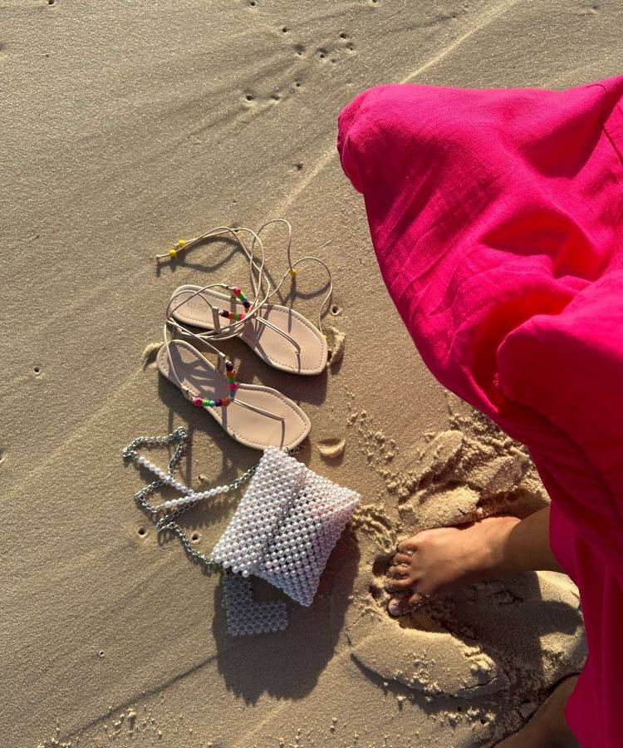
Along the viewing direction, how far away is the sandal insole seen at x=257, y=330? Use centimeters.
Approximately 116.3 cm

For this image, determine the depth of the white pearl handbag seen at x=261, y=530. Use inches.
Approximately 42.7 in

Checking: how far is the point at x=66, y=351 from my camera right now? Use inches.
Approximately 45.9 in

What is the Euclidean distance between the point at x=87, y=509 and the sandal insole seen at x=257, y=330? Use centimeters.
Approximately 36.6 cm

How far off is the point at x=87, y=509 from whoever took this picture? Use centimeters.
Approximately 114.5 cm

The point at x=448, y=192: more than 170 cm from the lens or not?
No

